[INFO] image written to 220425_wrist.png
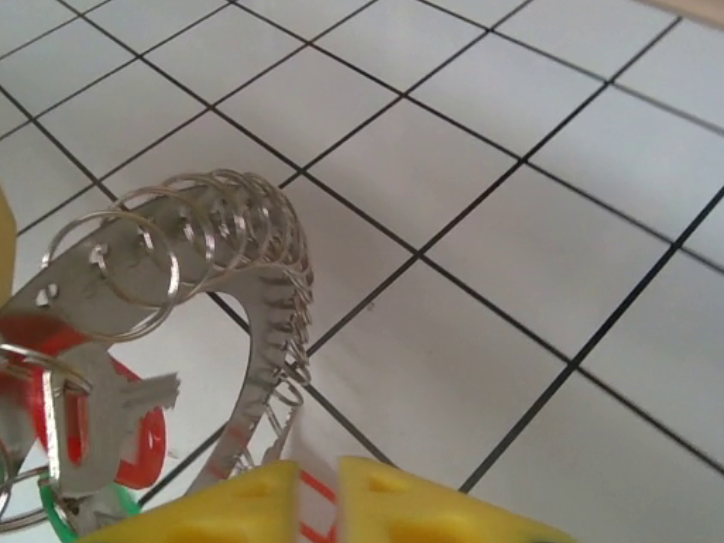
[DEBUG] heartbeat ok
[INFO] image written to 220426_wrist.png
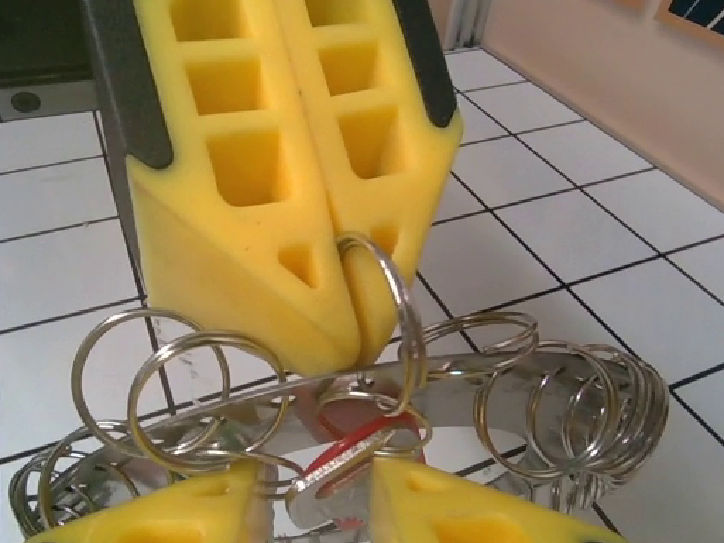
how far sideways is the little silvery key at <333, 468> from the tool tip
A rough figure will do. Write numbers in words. right by two millimetres
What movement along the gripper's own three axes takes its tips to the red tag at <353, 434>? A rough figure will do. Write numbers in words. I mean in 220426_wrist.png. right by six millimetres, up by nine millimetres, forward by three millimetres
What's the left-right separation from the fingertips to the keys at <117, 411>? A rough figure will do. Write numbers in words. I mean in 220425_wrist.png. left by thirty-nine millimetres
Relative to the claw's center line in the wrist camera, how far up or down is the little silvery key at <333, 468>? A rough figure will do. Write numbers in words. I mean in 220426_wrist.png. up by three millimetres
